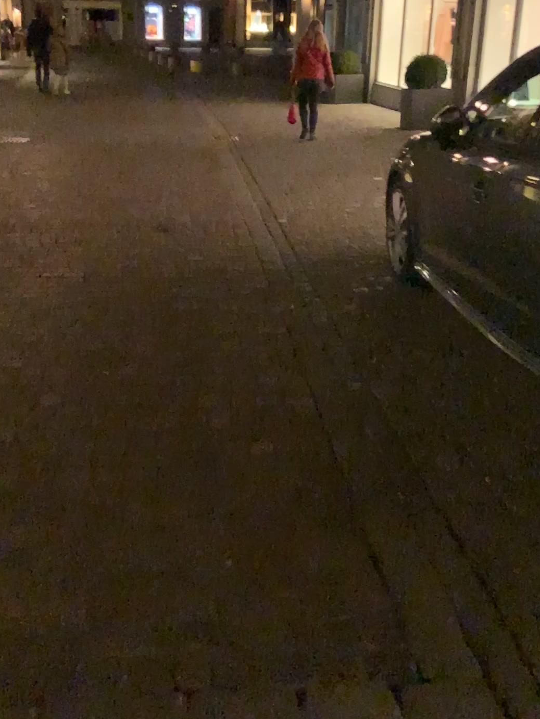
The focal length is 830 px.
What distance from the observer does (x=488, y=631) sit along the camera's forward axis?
6.75 ft

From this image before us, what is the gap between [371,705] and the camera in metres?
1.81

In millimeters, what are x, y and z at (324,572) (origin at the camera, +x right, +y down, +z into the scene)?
(146, 569, 2259)

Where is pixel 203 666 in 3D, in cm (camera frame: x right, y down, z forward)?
(-15, 69, 190)

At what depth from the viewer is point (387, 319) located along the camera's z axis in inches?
168

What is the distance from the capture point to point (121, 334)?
395 cm

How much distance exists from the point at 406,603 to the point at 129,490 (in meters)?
0.94

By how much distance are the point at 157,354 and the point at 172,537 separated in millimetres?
1469

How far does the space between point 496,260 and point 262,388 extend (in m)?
1.06

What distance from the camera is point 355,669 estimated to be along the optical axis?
75.5 inches

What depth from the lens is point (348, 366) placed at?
3.67m

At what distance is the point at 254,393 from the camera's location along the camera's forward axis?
133 inches

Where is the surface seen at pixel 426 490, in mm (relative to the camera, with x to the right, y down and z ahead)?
(495, 415, 2672)

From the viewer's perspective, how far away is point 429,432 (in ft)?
10.0

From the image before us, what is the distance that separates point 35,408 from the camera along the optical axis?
10.3 ft

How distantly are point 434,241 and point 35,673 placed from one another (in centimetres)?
289

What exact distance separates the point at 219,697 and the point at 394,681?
39 centimetres
